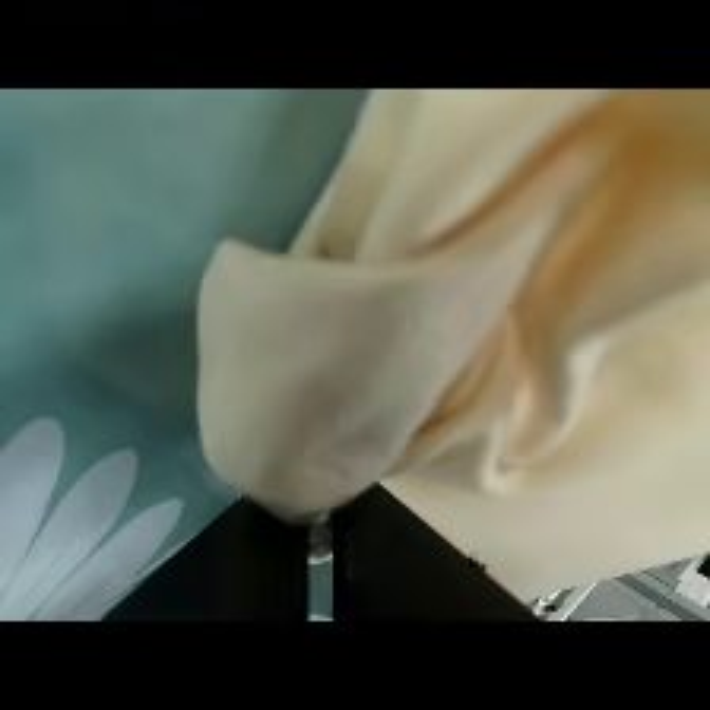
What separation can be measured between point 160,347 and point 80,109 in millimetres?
46

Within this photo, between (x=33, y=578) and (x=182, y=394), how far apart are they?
4.6 cm

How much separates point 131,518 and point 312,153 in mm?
85

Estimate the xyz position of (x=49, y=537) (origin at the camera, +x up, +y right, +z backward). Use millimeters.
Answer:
(-33, -55, -149)

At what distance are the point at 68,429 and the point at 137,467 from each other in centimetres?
2.0

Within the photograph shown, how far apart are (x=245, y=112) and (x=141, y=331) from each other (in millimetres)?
45

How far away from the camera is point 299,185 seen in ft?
0.508

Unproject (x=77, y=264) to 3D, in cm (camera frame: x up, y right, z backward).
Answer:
(1.8, -4.3, -13.0)

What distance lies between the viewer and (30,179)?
0.119m

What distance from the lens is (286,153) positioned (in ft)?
0.494

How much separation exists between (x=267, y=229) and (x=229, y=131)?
22mm

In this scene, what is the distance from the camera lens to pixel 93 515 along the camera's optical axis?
0.155 meters

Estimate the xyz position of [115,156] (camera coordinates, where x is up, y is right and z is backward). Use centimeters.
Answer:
(3.5, -3.6, -12.8)

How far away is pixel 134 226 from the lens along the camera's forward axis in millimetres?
135

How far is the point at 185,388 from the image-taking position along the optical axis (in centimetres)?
15.7

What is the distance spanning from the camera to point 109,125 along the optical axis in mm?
126

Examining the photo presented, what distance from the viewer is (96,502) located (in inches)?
6.07

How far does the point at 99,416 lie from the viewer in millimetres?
146
